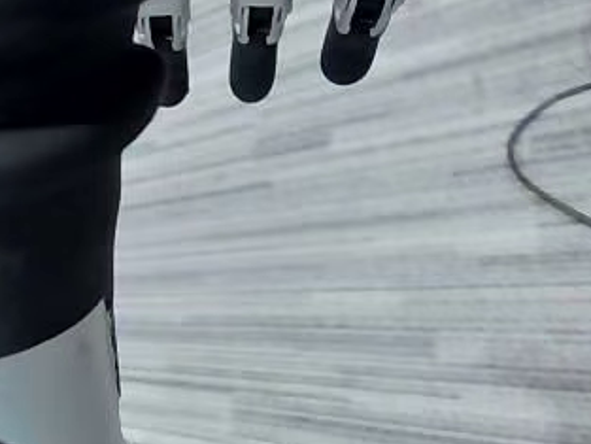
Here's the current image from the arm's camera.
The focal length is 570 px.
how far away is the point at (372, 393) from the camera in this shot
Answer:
Roughly 71.5 cm.
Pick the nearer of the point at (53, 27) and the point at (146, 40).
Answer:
The point at (53, 27).
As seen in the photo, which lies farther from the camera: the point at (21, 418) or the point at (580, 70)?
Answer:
The point at (580, 70).
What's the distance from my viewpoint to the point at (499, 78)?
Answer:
Roughly 76.4 cm.
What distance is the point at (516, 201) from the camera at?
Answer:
Roughly 71.2 cm.
